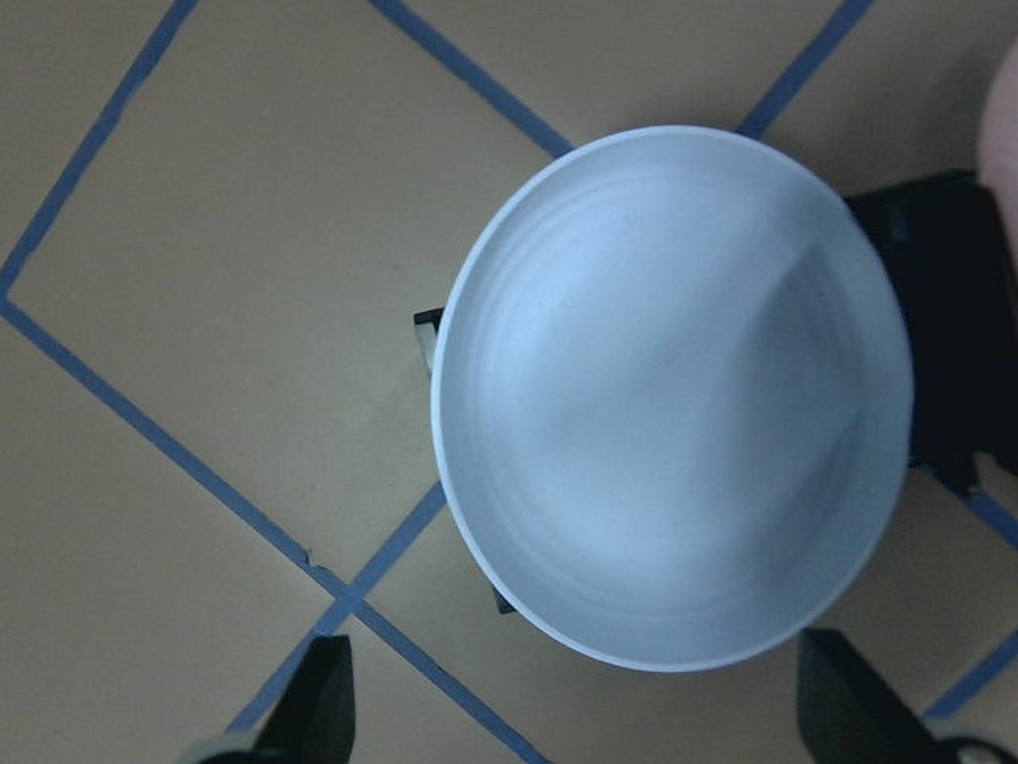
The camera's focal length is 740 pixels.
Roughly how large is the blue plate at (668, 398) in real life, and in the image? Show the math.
Real span ≈ 19.7 cm
Opposite edges: (672, 126), (672, 672)
Apparent span = 672 - 126 = 546 px
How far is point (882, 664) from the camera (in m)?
0.344
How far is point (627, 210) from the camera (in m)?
0.289
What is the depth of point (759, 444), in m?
0.306
